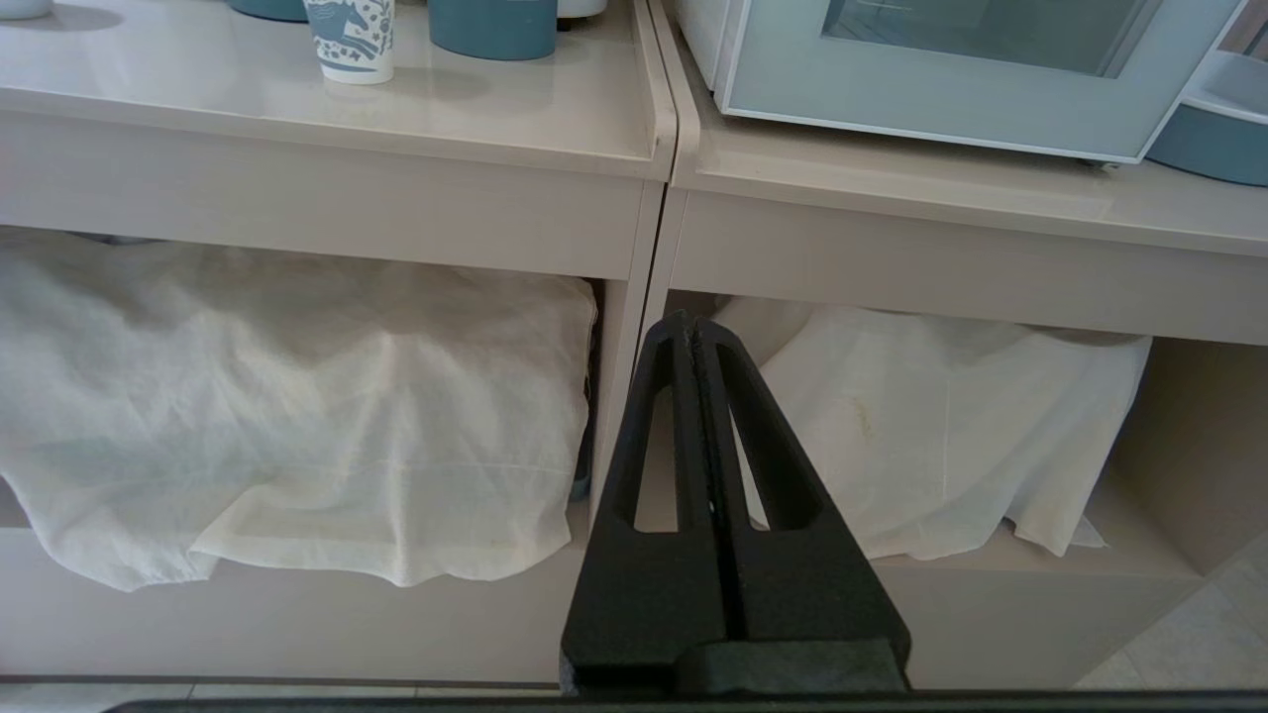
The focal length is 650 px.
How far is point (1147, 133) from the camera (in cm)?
54.5
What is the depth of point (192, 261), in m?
0.732
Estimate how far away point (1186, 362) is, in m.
0.920
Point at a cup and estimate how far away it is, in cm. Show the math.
Position in the image: (350, 40)
Opposite edges: (313, 42), (392, 42)
Size in the image = 392 - 313 = 79 px
Physical size ≈ 5.5 cm
Depth = focal length × physical size / size in the image = 650 × 5.5 / 79 = 45.3 cm
